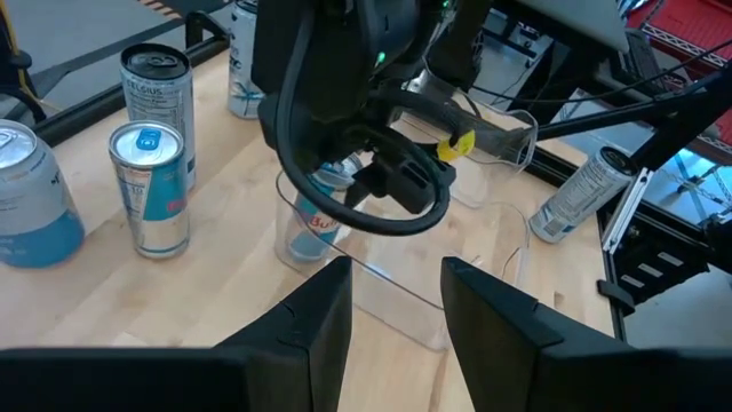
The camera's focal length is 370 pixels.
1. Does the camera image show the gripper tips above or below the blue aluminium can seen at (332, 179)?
Below.
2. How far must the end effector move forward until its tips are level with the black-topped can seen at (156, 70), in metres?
Approximately 0.240 metres.
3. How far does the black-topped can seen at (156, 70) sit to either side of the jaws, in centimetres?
Left 19.4 centimetres.
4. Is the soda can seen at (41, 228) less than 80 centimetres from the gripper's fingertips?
Yes.
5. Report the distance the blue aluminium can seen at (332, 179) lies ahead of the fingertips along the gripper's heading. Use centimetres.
Approximately 21.3 centimetres.
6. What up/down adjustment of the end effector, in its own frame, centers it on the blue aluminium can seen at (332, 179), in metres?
Down 0.029 metres.
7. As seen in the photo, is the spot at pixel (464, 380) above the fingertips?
No.
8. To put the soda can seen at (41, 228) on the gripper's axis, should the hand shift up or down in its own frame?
Down.
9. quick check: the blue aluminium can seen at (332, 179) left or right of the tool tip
Left.
